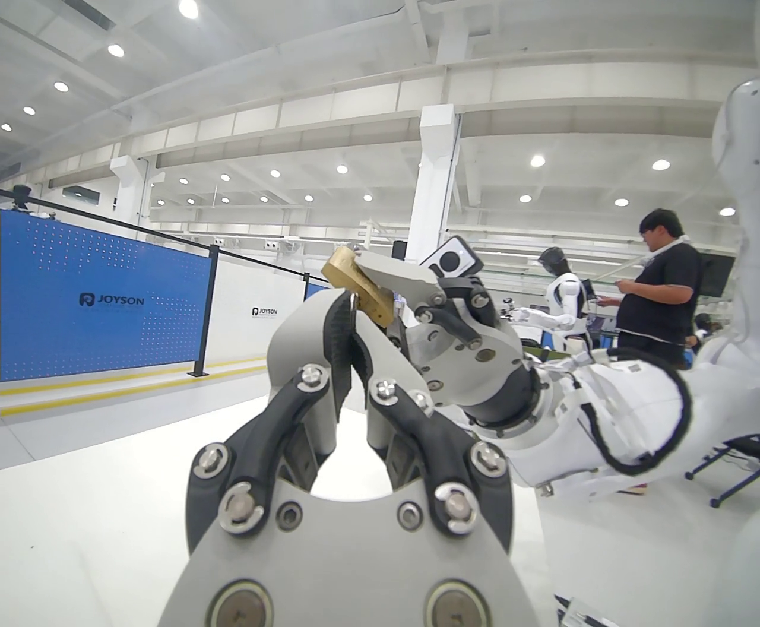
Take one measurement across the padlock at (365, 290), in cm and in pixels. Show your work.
Real span ≈ 4.6 cm
Edges: (331, 256), (393, 318)
Span in the image = √((393 - 331)² + (318 - 256)²) = 88 px
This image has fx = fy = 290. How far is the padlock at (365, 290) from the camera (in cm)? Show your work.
Depth = focal length · real span / span in the image = 290 · 4.6 / 88 = 15.2 cm
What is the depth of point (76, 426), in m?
1.346
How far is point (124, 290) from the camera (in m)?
1.887
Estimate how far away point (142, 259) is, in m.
1.951
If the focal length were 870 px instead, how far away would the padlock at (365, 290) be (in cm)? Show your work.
Depth = focal length · real span / span in the image = 870 · 4.6 / 88 = 45.5 cm
